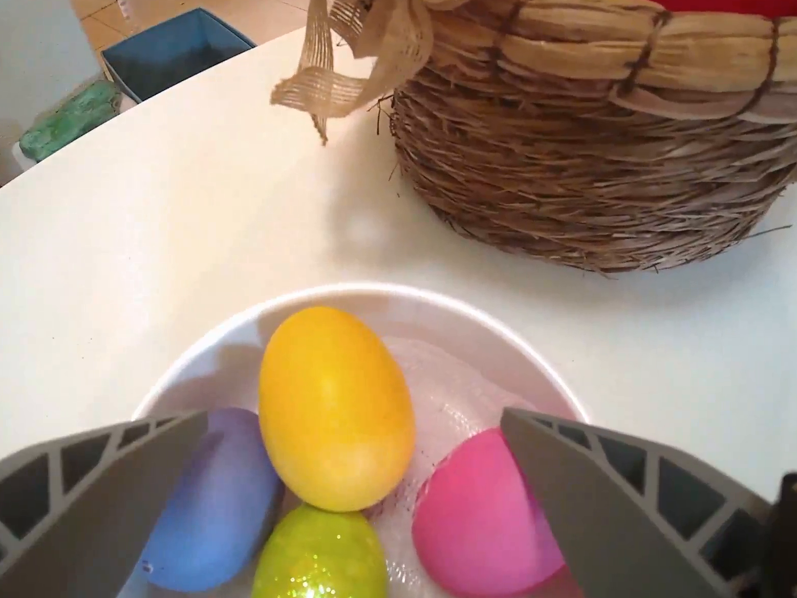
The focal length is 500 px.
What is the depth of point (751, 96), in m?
0.116
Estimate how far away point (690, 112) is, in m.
0.122
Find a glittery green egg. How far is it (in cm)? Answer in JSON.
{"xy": [321, 574], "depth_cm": 11.3}
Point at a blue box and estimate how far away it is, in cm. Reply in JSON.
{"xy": [171, 51], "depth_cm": 139.9}
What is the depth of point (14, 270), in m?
0.248
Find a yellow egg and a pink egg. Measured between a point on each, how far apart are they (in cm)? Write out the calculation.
Yellow egg: pixel (335, 397), depth ≈ 12.1 cm
Pink egg: pixel (485, 542), depth ≈ 11.6 cm
Difference across the image ≈ 5.0 cm
Depth difference = 12.1 − 11.6 = 0.5 cm
Total distance = √(difference across the image² + depth difference²) = √(5.0² + 0.5²) = 5.0 cm
